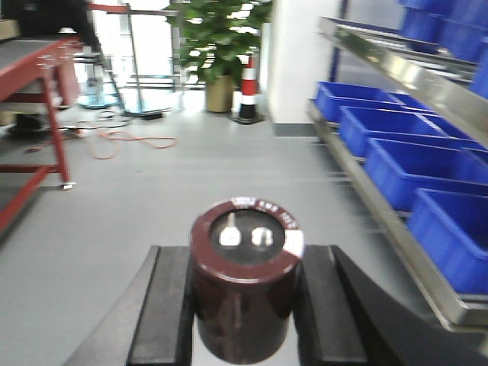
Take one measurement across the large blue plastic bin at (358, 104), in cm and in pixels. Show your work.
True size ~ 49.7 cm
Opposite edges: (315, 100), (399, 109)
Size in the image = sqrt((399 - 315)**2 + (109 - 100)**2) = 84 px
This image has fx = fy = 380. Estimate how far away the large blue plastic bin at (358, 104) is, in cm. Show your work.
Depth = focal length * true size / size in the image = 380 * 49.7 / 84 = 224.8 cm
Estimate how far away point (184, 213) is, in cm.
194.1
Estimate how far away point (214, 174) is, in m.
2.285
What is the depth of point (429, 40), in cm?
201.5
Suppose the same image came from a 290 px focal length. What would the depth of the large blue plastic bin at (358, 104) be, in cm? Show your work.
Depth = focal length * true size / size in the image = 290 * 49.7 / 84 = 171.6 cm
